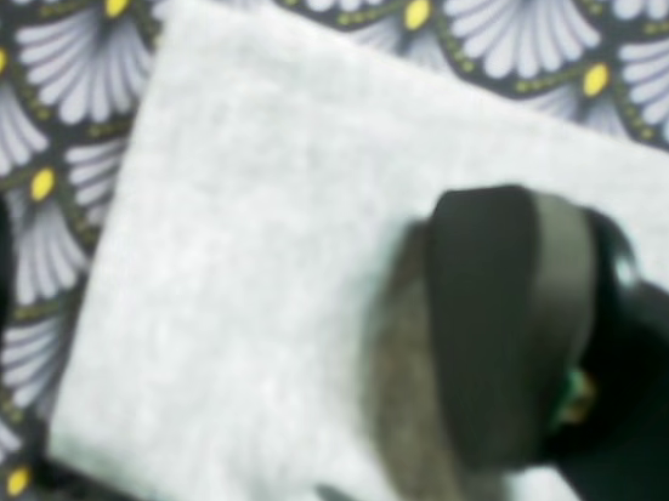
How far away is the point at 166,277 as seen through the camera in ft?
0.423

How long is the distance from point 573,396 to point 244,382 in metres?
0.066

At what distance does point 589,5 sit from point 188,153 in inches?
3.41

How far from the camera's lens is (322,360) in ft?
0.435

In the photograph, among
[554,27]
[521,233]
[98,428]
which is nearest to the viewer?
[521,233]

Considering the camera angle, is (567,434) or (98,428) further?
(98,428)

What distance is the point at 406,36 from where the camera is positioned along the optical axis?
0.139m

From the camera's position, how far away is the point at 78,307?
129 mm

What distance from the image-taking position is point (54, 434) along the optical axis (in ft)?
0.401

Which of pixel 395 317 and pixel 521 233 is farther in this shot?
pixel 395 317

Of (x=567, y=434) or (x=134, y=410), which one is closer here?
(x=567, y=434)

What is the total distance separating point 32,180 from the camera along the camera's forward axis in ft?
0.418

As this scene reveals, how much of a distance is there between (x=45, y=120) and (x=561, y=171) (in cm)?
10.5

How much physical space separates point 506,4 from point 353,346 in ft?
0.249

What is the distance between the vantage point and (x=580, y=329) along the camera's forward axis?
0.264 ft

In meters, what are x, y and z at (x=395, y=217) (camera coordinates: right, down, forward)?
(0.011, -0.006, 0.137)

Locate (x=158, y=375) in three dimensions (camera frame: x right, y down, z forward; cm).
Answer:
(-3.5, 2.5, 12.6)

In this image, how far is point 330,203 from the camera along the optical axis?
0.135 metres

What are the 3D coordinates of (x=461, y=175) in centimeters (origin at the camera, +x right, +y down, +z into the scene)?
(2.5, -1.5, 14.0)

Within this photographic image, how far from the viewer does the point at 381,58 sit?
0.450 feet

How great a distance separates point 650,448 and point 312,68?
9.0cm

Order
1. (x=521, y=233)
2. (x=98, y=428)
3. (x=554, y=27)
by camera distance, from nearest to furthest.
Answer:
(x=521, y=233)
(x=98, y=428)
(x=554, y=27)

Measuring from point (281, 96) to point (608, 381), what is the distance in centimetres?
8.1
